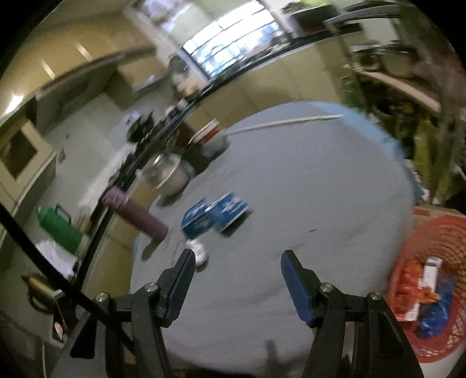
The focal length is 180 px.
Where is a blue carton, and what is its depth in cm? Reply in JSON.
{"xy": [196, 222], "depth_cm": 41.3}
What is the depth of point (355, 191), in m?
0.246
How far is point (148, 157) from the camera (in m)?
0.907
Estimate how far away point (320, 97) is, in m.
1.227
